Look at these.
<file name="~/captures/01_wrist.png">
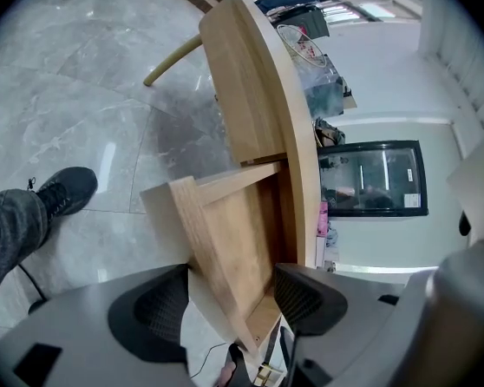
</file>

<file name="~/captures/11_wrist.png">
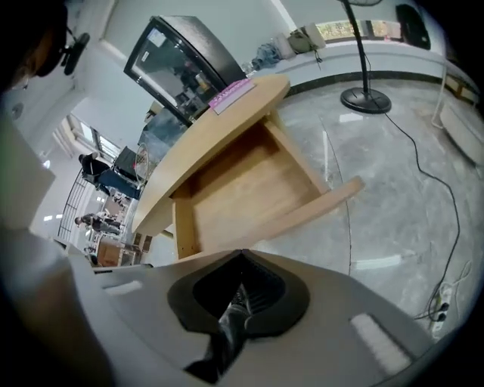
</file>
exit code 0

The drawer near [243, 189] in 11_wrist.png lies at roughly 27.7 centimetres from the camera.
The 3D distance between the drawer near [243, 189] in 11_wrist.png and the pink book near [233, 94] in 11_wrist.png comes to 30.0 centimetres.
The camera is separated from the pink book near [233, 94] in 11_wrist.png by 28.5 centimetres.
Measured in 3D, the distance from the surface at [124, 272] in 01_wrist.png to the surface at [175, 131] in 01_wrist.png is 55.6 centimetres.
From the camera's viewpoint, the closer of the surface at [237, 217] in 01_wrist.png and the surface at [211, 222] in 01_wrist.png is the surface at [211, 222] in 01_wrist.png.
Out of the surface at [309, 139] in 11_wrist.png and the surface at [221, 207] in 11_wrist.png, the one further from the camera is the surface at [309, 139] in 11_wrist.png.
